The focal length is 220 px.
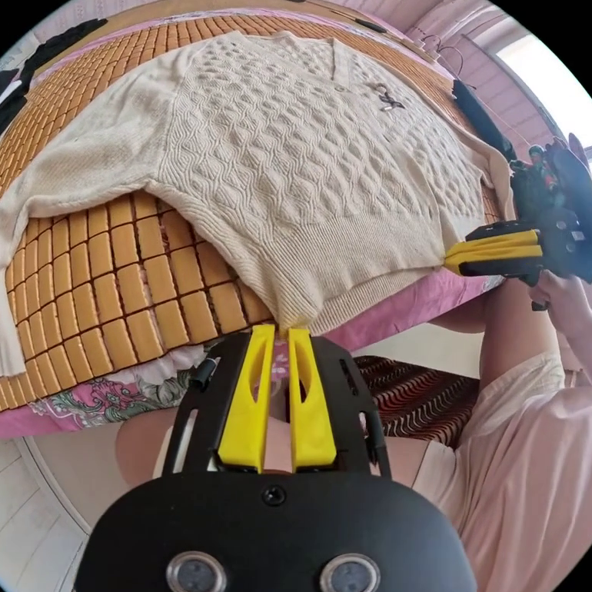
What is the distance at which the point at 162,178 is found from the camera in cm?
14.4

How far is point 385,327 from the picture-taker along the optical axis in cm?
23.3

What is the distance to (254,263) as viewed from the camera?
0.159m

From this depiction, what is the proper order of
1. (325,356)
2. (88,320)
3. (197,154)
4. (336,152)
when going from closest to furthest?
(325,356) < (88,320) < (197,154) < (336,152)

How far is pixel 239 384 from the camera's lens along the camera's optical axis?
0.258 feet

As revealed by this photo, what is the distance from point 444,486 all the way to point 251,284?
0.282m

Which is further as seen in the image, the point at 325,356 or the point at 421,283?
the point at 421,283

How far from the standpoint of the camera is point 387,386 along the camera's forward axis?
43.3 cm

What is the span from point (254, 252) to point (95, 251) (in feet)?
0.451

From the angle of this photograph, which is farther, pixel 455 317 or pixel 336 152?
pixel 455 317

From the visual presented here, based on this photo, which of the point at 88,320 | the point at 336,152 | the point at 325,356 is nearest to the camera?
the point at 325,356

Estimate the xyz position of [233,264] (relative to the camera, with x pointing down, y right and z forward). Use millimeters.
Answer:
(-24, -45, 154)

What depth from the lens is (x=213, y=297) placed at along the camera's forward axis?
15.7 cm

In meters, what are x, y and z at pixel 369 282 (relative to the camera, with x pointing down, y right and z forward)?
(-0.013, 0.067, 0.193)

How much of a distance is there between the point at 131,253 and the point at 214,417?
0.152m

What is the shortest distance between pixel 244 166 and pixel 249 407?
0.187 m

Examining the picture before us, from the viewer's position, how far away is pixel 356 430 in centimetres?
6.3

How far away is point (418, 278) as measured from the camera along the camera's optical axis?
0.715 feet

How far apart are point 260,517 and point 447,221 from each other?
12.52 inches

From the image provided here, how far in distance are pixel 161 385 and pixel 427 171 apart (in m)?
0.400

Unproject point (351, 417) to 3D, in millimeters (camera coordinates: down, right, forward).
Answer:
(43, 21, 68)

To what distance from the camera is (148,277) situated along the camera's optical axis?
0.145 m

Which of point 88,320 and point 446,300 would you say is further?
point 446,300
